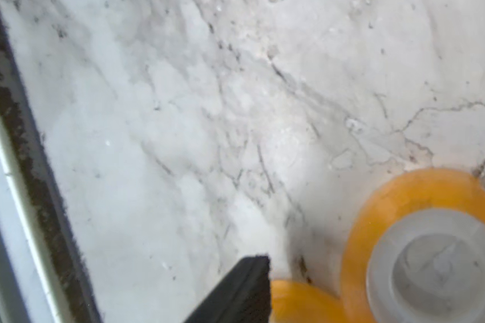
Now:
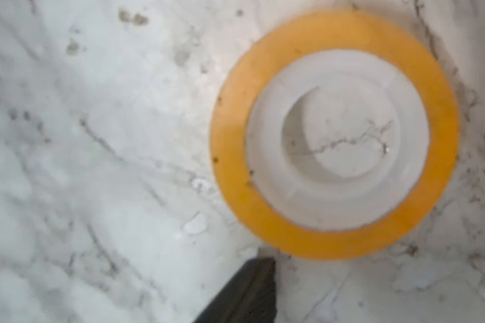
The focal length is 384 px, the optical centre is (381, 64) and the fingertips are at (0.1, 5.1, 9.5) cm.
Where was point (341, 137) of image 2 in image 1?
[477, 99]
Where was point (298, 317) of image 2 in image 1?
[417, 265]
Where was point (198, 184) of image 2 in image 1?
[351, 124]
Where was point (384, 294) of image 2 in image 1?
out of view
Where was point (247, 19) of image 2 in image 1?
out of view
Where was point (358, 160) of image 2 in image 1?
out of view
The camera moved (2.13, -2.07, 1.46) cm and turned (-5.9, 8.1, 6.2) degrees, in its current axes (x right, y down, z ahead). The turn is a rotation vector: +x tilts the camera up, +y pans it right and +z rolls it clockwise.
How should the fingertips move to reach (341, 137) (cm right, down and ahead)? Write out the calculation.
Match in image 1: (477, 99)
Lens distortion: small
With the camera's turn undone = (477, 99) rotated by (5.9, -8.1, -6.2) degrees = (422, 52)
Shift in y = 52 - 137 = -85 px
Pixels from centre = 52 - 64 = -12 px
Depth = (focal length * move down - pixels from centre * move ahead) / shift = (384 * (-2.07) - (-12) * 1.46) / (-85) = (-794.88 - (-17.52)) / (-85) = -777.36 / (-85) = 9.1 cm
Right of the camera = (x - centre x) * depth / focal length = (341 - 381) * 9.1 / 384 = -0.9 cm
Down from the camera = (y - centre y) * depth / focal length = (137 - 64) * 9.1 / 384 = 1.7 cm
Offset = (right, down, depth) - fingertips = (-0.9, 1.7, 9.1) - (0.1, 5.1, 9.5) = (-1.0, -3.4, -0.4) cm
Between the fingers? no
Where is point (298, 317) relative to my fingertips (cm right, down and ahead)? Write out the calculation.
Match in image 1: (417, 265)
Lens distortion: small
With the camera's turn undone = (417, 265) rotated by (5.9, -8.1, -6.2) degrees = (381, 214)
Shift in y = 214 - 317 = -103 px
Pixels from centre = 214 - 64 = 150 px
Depth = (focal length * move down - pixels from centre * move ahead) / shift = (384 * (-2.07) - 150 * 1.46) / (-103) = (-794.88 - 219) / (-103) = -1013.88 / (-103) = 9.8 cm
Right of the camera: about -2.1 cm
Down from the camera: about 6.0 cm
Offset = (right, down, depth) - fingertips = (-2.1, 6.0, 9.8) - (0.1, 5.1, 9.5) = (-2.2, 0.9, 0.3) cm
Between the fingers? maybe
